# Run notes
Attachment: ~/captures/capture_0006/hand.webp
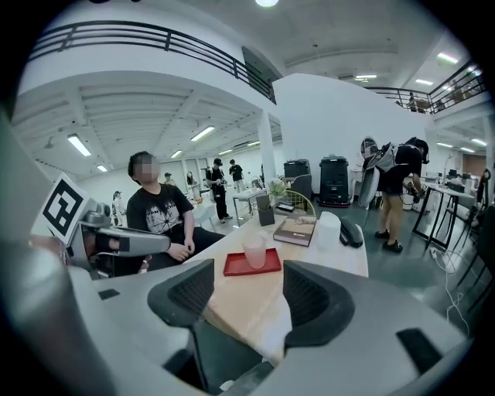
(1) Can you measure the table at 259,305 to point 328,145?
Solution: 3.35 m.
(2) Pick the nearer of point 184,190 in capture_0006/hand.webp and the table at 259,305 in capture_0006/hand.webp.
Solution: The table at 259,305 in capture_0006/hand.webp.
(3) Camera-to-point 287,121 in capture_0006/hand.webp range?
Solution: 2.81 m.
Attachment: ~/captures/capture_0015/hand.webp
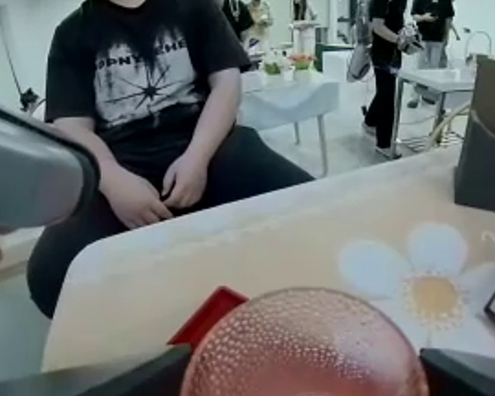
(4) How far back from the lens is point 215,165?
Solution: 0.62 m.
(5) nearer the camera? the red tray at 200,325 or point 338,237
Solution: The red tray at 200,325.
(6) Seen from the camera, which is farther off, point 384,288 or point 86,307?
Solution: Point 86,307.
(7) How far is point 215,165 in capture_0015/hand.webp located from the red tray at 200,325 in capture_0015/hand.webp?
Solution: 0.45 m.
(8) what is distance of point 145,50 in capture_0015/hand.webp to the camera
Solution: 0.59 m.
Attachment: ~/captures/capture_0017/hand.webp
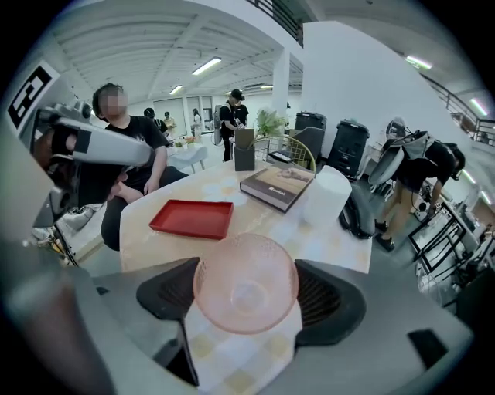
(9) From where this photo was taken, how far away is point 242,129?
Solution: 0.43 m.
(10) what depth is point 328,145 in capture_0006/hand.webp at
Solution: 2.40 m.
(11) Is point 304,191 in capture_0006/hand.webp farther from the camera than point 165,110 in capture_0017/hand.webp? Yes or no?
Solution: No.
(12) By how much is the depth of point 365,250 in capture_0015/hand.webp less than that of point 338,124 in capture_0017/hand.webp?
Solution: 1.32 m.
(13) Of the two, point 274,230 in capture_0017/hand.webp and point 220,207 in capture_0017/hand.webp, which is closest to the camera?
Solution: Point 274,230 in capture_0017/hand.webp.
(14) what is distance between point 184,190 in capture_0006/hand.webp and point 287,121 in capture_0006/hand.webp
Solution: 4.89 m.
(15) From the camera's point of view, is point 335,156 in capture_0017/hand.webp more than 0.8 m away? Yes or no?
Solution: Yes.
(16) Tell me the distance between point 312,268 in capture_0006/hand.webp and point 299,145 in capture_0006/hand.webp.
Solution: 3.39 m.
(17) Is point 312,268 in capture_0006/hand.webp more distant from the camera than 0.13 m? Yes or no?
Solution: No.
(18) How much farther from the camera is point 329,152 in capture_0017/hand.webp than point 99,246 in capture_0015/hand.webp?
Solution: 1.91 m.
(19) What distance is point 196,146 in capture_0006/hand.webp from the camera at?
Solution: 4.36 m.
